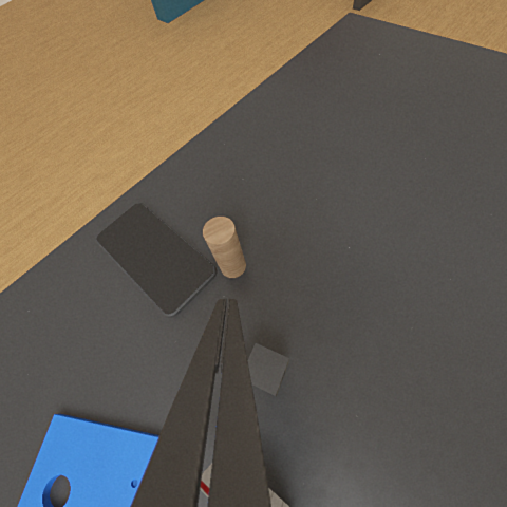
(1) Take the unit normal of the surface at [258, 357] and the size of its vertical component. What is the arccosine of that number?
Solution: 0 deg
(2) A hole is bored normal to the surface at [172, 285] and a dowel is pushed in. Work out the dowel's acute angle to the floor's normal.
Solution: 0 deg
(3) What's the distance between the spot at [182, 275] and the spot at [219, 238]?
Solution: 9.1 cm
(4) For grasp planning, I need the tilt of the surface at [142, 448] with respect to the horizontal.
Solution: 0 deg
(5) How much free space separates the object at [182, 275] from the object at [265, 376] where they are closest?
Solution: 8.8 cm
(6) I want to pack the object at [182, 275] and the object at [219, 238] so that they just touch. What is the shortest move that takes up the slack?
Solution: 0.4 cm
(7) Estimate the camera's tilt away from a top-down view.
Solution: 28 deg
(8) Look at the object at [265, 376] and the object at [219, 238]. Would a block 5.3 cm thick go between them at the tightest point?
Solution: yep
